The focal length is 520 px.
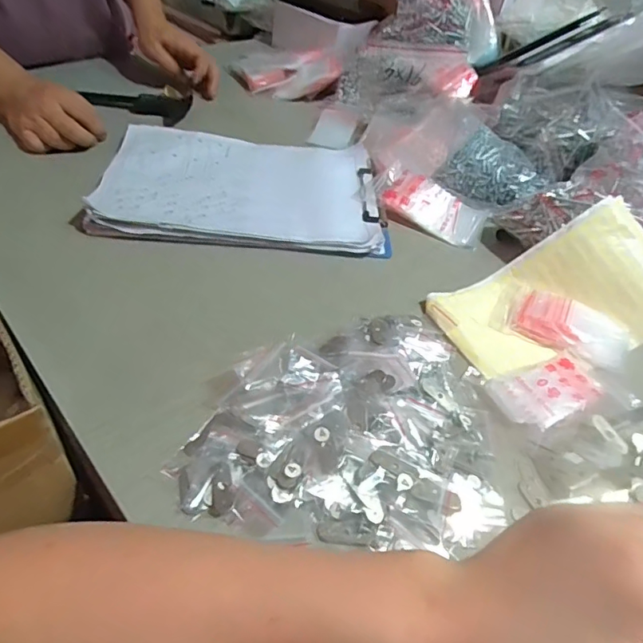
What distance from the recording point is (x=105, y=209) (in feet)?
1.605

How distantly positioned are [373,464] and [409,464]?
0.026 metres

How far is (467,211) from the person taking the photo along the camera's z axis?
561 mm

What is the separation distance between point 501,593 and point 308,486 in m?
0.136

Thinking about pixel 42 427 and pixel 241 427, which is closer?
pixel 42 427

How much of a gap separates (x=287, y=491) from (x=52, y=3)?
718mm

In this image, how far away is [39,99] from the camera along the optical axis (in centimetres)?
56.3

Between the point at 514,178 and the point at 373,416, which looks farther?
the point at 514,178

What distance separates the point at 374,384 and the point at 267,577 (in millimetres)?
172

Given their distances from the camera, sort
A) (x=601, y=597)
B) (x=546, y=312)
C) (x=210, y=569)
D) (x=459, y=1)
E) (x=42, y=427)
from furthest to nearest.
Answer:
(x=459, y=1)
(x=546, y=312)
(x=42, y=427)
(x=210, y=569)
(x=601, y=597)

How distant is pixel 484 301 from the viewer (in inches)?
19.17

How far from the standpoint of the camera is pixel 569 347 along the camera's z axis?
17.37 inches

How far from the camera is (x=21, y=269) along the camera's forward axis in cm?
57.3

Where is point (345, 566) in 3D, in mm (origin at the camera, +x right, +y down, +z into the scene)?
(11, 115, 243)

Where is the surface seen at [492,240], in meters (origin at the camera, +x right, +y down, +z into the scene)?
(0.186, -0.088, 0.562)

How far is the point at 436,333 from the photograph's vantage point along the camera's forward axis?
0.443 metres

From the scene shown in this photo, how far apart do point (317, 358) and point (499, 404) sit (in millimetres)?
144

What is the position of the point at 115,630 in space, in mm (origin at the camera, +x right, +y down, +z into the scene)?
(-91, 136, 227)

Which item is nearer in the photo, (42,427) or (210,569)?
(210,569)

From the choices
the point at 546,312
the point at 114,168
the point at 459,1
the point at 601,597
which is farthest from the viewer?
the point at 459,1

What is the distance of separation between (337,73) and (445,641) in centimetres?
74.0

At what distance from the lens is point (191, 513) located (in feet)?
1.029

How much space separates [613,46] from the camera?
1.805 feet
